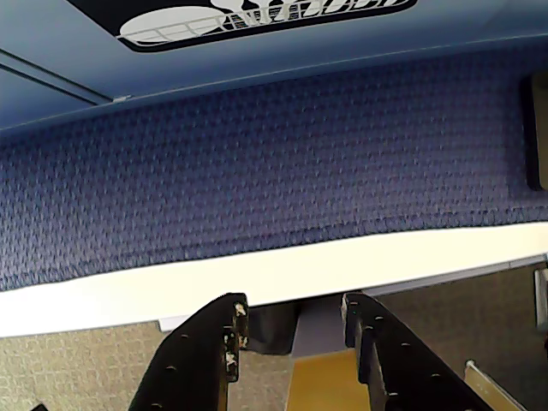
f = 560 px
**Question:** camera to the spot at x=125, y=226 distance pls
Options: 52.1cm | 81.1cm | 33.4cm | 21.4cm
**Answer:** 33.4cm

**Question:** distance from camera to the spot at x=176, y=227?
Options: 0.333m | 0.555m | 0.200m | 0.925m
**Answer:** 0.333m

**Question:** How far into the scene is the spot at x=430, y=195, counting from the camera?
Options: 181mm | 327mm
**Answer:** 327mm

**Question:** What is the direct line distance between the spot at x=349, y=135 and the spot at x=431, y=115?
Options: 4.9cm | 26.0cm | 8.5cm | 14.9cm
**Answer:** 4.9cm

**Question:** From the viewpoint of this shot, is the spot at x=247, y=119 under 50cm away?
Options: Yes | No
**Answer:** Yes

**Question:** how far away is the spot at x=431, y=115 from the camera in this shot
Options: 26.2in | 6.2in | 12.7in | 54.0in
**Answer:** 12.7in

